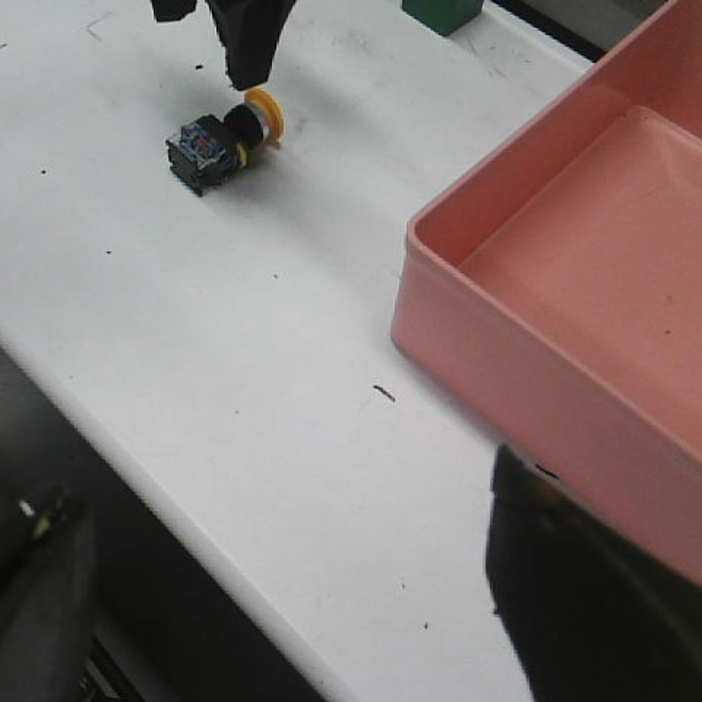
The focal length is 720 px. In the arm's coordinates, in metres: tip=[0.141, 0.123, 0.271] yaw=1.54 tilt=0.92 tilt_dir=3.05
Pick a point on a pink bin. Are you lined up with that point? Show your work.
Pink bin: at (574, 284)
Spot straight below the gripper: (249, 700)
Error right in the image ≈ 0.203 m
Error up in the image ≈ 0.233 m
Image right, in the arm's axes = (cos(yaw), sin(yaw)) = (cos(1.54), sin(1.54)) = (0.031, 1.000)
Image up, in the arm's axes = (-sin(yaw), cos(yaw)) = (-1.000, 0.031)
Move = error right × image right + error up × image up = 0.203 × (0.031, 1.000) + 0.233 × (-1.000, 0.031) = (-0.227, 0.210) m
Target = tip + move = (0.141, 0.123) + (-0.227, 0.210) = (-0.086, 0.333) m
Distance to move = √((-0.227)² + 0.210²) = 0.309 m
Lined up (within 0.02 m)? 0.309 ≥ 0.02, so no
